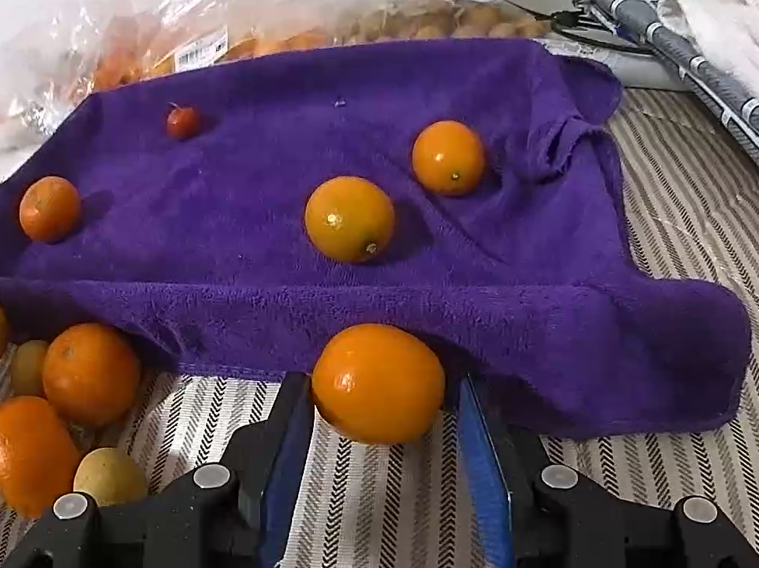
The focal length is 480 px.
If the orange @ x=377, y=386 tows the small yellow fruit @ x=110, y=476 behind it, which way is the pair heading in the image, left or right? Format: JSON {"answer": "right"}
If paint floods the photo upward from the bottom, does the small red fruit @ x=183, y=119 stay clear of it longer than the small yellow fruit @ x=110, y=476? Format: JSON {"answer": "yes"}
A curtain drawn sideways across the camera's view hides the small red fruit @ x=183, y=119 sooner than the orange @ x=377, y=386. Was it drawn from the left or right? Format: JSON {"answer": "left"}
Which side of the image centre is crowded by the small yellow fruit @ x=110, y=476, right or left? Format: JSON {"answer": "left"}
